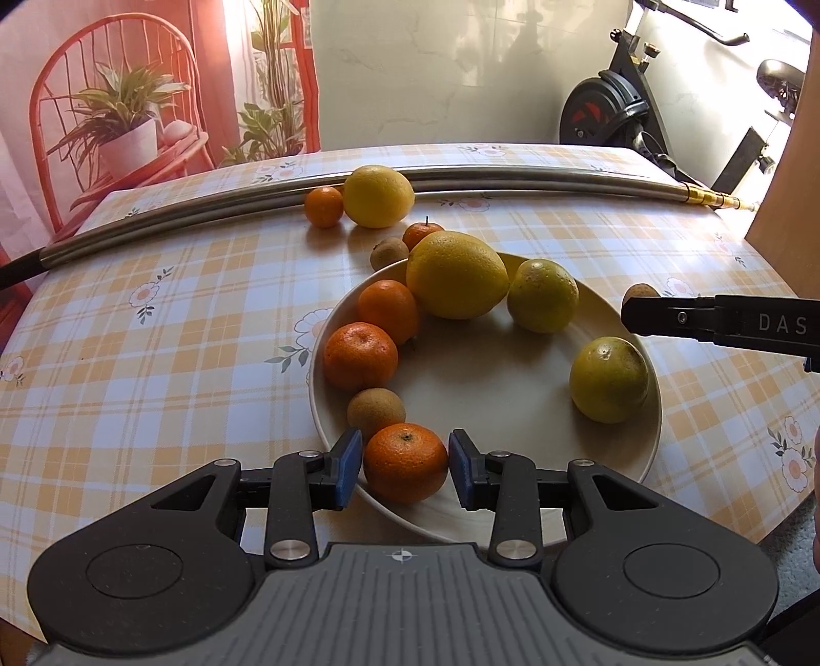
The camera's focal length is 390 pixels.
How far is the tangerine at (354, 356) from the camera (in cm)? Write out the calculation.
Real span: about 3.8 cm
Edges: (323, 356), (397, 356)
Apparent span = 397 - 323 = 74 px
Distance = focal length * real span / apparent span = 390 * 3.8 / 74 = 20.0 cm
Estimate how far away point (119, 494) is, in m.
0.166
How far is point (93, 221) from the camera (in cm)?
38.4
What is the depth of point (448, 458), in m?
0.140
